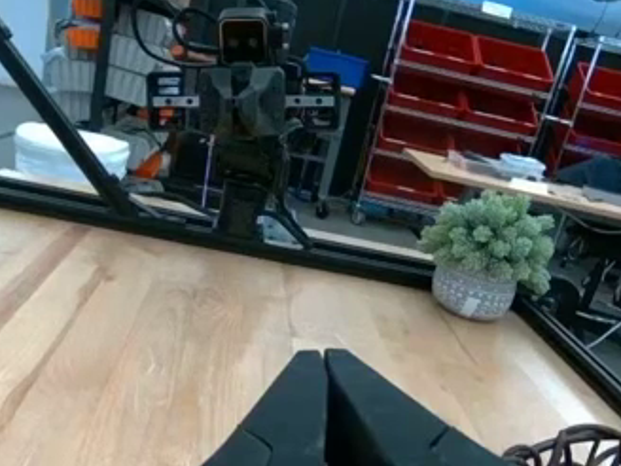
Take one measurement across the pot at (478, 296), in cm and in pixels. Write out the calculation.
Physical size ≈ 8.6 cm
Edges: (432, 286), (509, 305)
Size in pixels = √((509 − 432)² + (305 − 286)²) = 79 px
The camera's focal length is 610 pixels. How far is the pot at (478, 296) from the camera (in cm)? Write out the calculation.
Depth = focal length × physical size / size in pixels = 610 × 8.6 / 79 = 66.4 cm
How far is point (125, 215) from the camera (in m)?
0.74
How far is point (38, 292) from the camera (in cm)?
53.7
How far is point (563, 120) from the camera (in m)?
3.90
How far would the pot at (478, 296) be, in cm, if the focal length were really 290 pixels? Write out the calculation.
Depth = focal length × physical size / size in pixels = 290 × 8.6 / 79 = 31.6 cm
